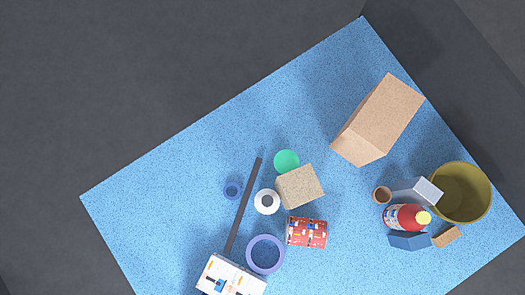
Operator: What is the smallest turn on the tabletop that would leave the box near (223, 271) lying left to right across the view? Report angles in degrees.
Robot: 27
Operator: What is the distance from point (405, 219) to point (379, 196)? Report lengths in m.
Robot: 0.162
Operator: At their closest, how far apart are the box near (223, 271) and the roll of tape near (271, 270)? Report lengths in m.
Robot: 0.010
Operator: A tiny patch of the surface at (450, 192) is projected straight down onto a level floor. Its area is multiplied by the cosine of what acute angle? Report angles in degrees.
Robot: 0
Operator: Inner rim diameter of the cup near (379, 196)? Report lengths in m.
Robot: 0.042
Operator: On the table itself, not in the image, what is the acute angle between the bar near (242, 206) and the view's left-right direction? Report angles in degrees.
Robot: 71
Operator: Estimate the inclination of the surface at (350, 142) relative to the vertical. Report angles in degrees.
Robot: 0
